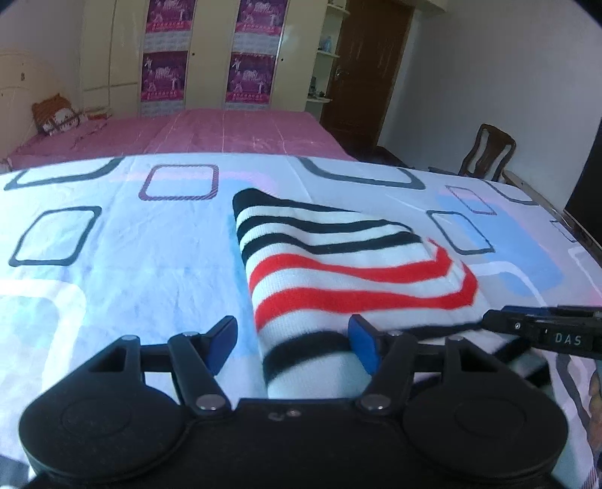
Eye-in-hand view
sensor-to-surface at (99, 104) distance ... 1669 millimeters
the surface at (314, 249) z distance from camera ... 230 millimeters
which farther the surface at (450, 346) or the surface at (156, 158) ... The surface at (156, 158)
